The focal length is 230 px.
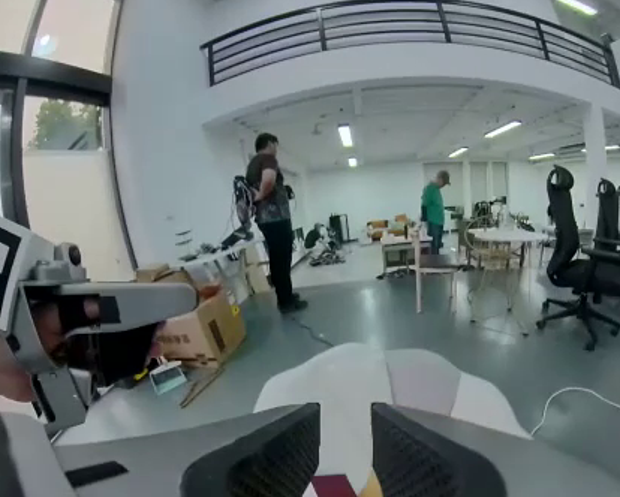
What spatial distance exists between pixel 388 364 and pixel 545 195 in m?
7.946

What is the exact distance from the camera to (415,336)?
1.414 m

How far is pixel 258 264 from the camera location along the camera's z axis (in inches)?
115.62

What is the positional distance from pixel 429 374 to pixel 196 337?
1531 mm

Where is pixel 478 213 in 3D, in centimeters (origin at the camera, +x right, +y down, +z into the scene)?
(339.5, -86.3, 391.5)

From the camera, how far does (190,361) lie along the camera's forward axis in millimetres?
1563

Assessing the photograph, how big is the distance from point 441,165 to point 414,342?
18.030ft

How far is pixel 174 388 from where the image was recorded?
1.324m

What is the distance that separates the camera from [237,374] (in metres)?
1.384

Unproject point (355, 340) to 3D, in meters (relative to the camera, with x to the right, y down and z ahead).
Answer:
(0.324, 0.664, 1.512)

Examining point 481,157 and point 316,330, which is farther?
point 481,157

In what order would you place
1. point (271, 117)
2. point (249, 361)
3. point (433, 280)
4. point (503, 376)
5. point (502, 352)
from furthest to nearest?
1. point (271, 117)
2. point (433, 280)
3. point (249, 361)
4. point (502, 352)
5. point (503, 376)

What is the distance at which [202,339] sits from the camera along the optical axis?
148.5 cm

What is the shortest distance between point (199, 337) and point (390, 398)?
55.20 inches

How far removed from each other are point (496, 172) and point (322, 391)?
7049mm

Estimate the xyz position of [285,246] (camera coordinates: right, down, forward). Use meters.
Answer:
(-0.245, -0.025, 2.266)

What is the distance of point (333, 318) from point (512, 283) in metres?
2.075

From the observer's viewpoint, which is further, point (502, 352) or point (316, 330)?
point (316, 330)

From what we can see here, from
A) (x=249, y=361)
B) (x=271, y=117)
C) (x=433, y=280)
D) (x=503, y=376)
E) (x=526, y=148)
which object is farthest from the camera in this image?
(x=526, y=148)

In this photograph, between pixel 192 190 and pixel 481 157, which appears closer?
pixel 192 190

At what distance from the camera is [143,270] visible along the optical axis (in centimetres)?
167.8

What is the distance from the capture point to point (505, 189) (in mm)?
4872

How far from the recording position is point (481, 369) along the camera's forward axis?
0.923m
